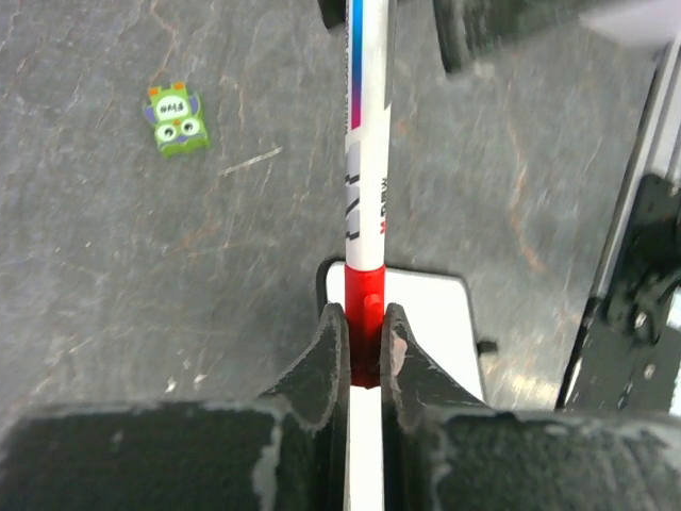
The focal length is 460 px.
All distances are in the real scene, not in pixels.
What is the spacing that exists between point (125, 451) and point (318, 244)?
1.434 feet

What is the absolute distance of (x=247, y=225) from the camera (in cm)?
46.7

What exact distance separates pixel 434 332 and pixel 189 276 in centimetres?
23.7

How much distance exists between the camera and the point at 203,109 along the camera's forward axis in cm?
49.2

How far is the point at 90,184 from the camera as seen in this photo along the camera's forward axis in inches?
18.18

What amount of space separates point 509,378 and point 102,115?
489mm

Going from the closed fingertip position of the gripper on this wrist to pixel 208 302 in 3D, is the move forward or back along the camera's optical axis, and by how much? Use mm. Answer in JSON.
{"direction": "forward", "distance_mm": 296}

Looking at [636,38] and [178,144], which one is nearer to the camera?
[178,144]

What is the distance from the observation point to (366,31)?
3.69 inches

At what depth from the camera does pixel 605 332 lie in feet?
1.550

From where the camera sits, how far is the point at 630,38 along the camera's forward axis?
578mm

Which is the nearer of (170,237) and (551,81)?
(170,237)

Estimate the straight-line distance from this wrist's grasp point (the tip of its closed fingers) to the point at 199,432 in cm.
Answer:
11.8

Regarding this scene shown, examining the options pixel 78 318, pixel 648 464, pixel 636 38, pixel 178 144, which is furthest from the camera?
pixel 636 38

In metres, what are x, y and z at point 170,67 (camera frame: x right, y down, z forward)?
(-0.179, -0.199, 0.500)

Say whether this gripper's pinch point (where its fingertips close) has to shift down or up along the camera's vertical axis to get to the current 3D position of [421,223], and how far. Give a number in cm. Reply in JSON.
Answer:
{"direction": "up", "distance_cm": 5.3}

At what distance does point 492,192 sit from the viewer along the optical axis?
0.502 m

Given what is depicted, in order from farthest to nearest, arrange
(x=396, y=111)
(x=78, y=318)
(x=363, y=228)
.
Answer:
(x=396, y=111)
(x=78, y=318)
(x=363, y=228)

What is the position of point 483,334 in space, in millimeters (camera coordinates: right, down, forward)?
(147, 81, 462)

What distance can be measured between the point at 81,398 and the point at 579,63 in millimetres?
658

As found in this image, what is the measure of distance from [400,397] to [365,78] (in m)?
0.065

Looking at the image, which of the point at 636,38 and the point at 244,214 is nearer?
the point at 244,214

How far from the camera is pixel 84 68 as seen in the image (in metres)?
0.490

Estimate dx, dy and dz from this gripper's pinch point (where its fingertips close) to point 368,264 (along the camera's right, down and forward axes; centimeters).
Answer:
(-0.2, -1.7, -3.2)

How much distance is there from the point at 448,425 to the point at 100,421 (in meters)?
0.025

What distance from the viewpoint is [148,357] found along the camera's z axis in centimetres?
42.9

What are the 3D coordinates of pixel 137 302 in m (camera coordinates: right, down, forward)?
(-0.187, 0.044, 0.439)
